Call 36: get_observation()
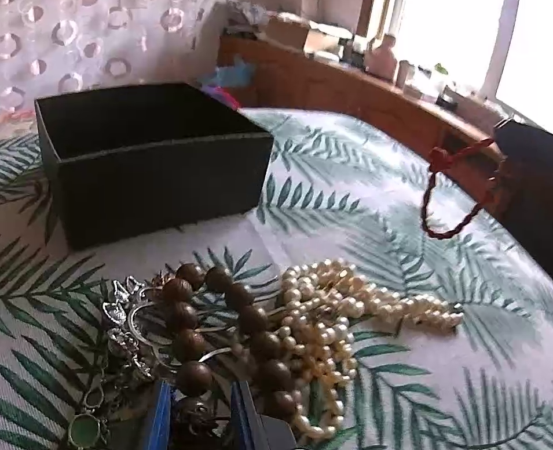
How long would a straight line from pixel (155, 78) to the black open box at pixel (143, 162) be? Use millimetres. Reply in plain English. Around 2083 millimeters.
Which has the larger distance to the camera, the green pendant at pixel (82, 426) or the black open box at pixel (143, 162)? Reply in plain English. My answer is the black open box.
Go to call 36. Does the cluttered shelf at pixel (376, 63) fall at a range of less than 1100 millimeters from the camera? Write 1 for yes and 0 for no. 0
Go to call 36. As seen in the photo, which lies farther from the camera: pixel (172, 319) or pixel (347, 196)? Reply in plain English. Pixel (347, 196) is the more distant one.
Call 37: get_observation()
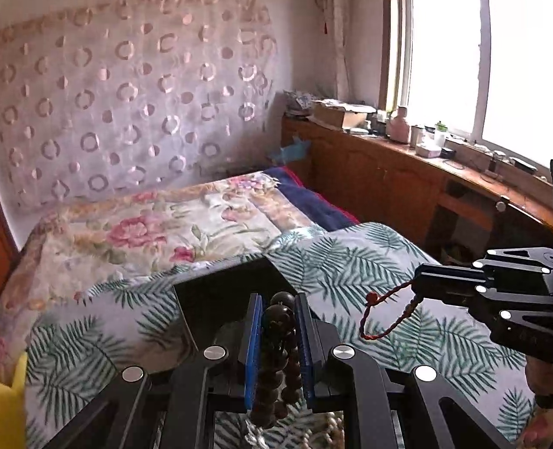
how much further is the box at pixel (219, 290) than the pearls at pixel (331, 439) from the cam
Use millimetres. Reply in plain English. 139 millimeters, approximately.
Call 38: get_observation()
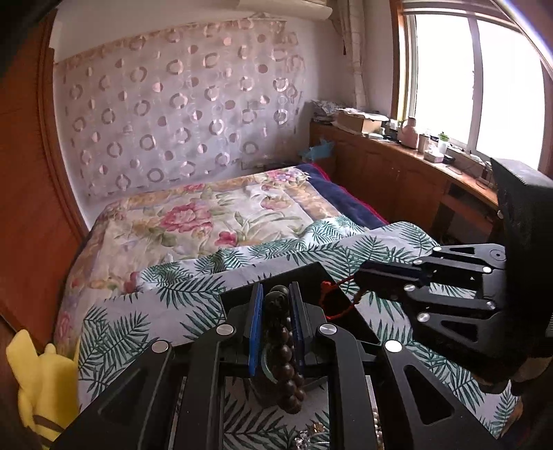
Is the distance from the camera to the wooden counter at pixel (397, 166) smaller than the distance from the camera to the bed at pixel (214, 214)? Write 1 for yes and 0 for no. 0
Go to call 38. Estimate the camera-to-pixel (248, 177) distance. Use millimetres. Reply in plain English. 1316 millimeters, roughly.
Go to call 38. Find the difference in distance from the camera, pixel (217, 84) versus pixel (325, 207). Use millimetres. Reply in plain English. It's 428 millimeters deeper.
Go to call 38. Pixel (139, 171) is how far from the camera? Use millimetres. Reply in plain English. 1566 millimeters.
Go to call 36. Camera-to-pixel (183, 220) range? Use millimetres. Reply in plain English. I'd estimate 208 millimeters.
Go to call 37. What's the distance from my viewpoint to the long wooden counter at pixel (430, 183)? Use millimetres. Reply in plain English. It's 1217 millimeters away.
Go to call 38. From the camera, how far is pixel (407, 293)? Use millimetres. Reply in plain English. I'd estimate 115 millimeters.
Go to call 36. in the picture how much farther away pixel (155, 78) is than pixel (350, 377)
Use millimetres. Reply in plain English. Pixel (155, 78) is farther by 1804 millimeters.
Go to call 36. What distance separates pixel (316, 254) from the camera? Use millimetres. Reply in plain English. Depth: 221 millimeters.
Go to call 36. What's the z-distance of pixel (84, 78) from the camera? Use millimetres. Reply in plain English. 1695 millimeters.
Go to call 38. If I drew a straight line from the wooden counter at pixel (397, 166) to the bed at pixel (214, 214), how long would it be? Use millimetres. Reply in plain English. Looks like 1215 millimeters.
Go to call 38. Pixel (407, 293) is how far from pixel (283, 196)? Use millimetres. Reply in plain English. About 1034 millimeters apart.
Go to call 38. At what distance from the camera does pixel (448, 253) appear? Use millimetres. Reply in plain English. That's 133 millimeters.
